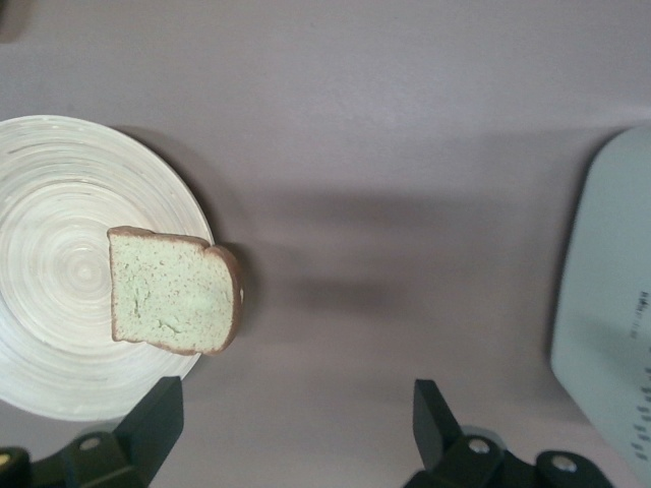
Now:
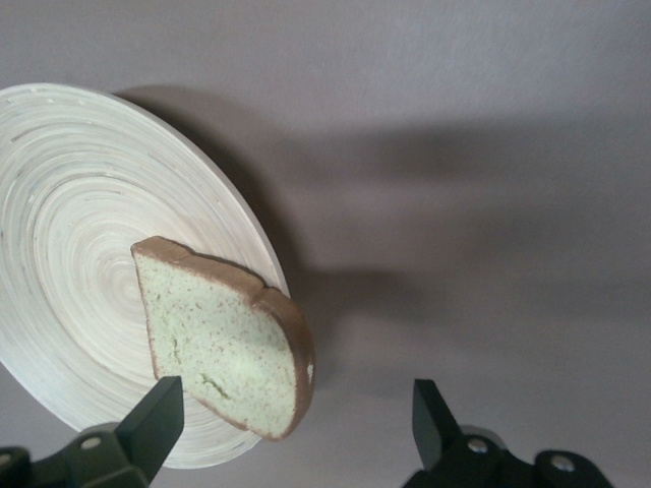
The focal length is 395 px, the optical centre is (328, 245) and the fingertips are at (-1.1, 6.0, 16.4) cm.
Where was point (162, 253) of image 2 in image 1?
[134, 231]
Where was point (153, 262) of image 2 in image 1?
[126, 238]
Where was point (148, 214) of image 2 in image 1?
[111, 209]
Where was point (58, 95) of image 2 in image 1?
[64, 123]
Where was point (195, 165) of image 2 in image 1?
[160, 169]
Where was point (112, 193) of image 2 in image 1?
[83, 194]
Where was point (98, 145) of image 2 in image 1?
[81, 159]
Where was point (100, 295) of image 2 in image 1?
[53, 278]
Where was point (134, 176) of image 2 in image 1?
[106, 181]
